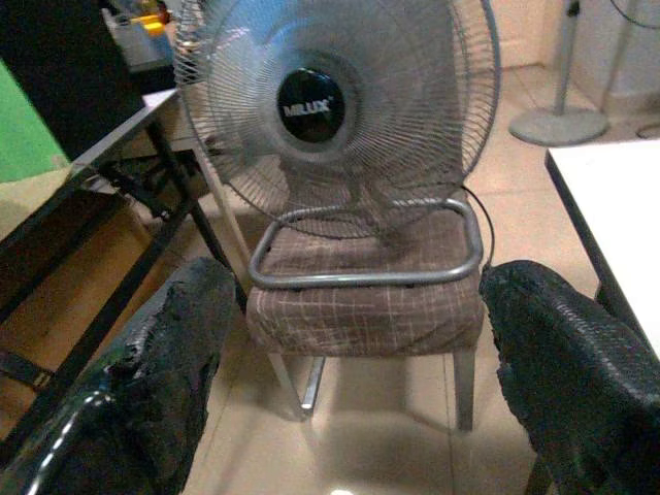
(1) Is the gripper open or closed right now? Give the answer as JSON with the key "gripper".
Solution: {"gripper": "open"}
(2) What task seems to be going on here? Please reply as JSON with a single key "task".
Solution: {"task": "unclear; the gripper is facing a fan resting on a chair, with nothing held"}
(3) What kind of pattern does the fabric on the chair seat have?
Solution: Thin pale crisscrossing lines
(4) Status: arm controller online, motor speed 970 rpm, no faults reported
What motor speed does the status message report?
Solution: 970 rpm
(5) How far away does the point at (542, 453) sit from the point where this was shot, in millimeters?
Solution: 79 mm
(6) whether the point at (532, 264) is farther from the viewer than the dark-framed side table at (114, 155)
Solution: Nope
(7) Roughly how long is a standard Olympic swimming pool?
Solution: An Olympic swimming pool is 50 metres long.
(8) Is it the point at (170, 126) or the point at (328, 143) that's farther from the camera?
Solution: The point at (170, 126)
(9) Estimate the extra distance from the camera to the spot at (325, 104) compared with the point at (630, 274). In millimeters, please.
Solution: 176 mm
